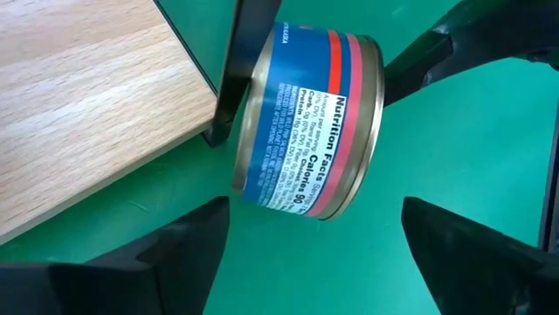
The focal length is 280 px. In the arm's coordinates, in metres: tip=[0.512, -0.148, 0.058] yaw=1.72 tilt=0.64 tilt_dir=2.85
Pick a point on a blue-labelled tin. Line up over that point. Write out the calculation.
Blue-labelled tin: at (313, 112)
Spot straight below the gripper: (308, 209)
Gap right in the picture ≈ -0.005 m
Gap up in the picture ≈ 0.031 m
Picture right, in the arm's axes = (cos(yaw), sin(yaw)) = (cos(1.72), sin(1.72)) = (-0.149, 0.989)
Picture up, in the arm's axes = (-sin(yaw), cos(yaw)) = (-0.989, -0.149)
Move = gap right * picture right + gap up * picture up = -0.005 * (-0.149, 0.989) + 0.031 * (-0.989, -0.149) = (-0.030, -0.010) m
Target = tip + move = (0.512, -0.148) + (-0.030, -0.010) = (0.482, -0.158) m
Distance to move = sqrt((-0.030)^2 + (-0.010)^2) = 0.032 m
Lined up before the move (within 0.02 m)? 0.032 >= 0.02, so no
